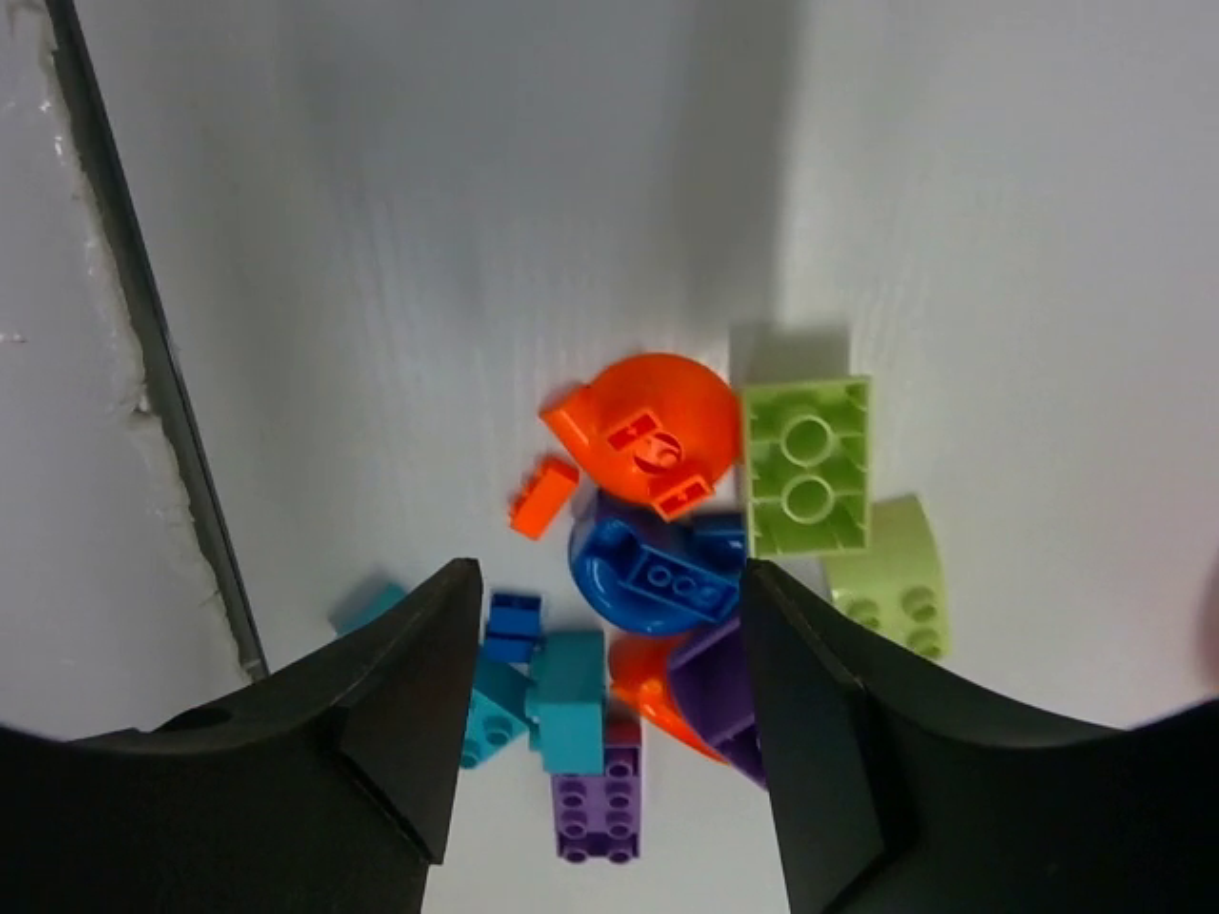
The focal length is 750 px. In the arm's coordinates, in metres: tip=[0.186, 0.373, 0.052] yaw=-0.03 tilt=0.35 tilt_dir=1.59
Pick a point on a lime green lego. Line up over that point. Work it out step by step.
Lime green lego: pixel (806, 429)
Going straight down, the gripper lands at: (613, 456)
Gap right in the image ≈ 0.049 m
Gap up in the image ≈ 0.006 m
Image right, in the arm's axes = (cos(yaw), sin(yaw)) = (cos(-0.03), sin(-0.03)) = (1.000, -0.030)
Image up, in the arm's axes = (-sin(yaw), cos(yaw)) = (0.030, 1.000)
Move = gap right · image right + gap up · image up = 0.049 · (1.000, -0.030) + 0.006 · (0.030, 1.000) = (0.049, 0.005) m
New position = tip + move = (0.186, 0.373) + (0.049, 0.005) = (0.235, 0.378) m
Length of the move = √(0.049² + 0.005²) = 0.049 m
Lined up to begin with (within 0.02 m)? 0.049 ≥ 0.02, so no
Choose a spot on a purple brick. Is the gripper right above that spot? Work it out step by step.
Purple brick: pixel (599, 808)
Going straight down, the gripper lands at: (613, 456)
Gap right in the image ≈ -0.006 m
Gap up in the image ≈ -0.143 m
Image right, in the arm's axes = (cos(yaw), sin(yaw)) = (cos(-0.03), sin(-0.03)) = (1.000, -0.030)
Image up, in the arm's axes = (-sin(yaw), cos(yaw)) = (0.030, 1.000)
Move = gap right · image right + gap up · image up = -0.006 · (1.000, -0.030) + (-0.143) · (0.030, 1.000) = (-0.010, -0.143) m
New position = tip + move = (0.186, 0.373) + (-0.010, -0.143) = (0.176, 0.230) m
Length of the move = √((-0.010)² + (-0.143)²) = 0.143 m
Lined up (within 0.02 m)? 0.143 ≥ 0.02, so no
